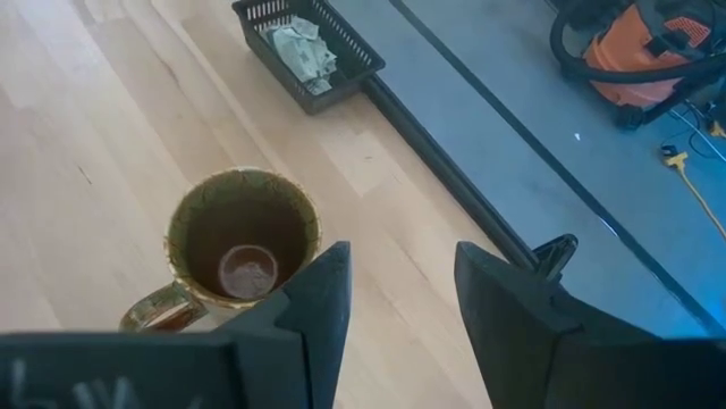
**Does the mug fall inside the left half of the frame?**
yes

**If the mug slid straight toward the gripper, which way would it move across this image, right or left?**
right

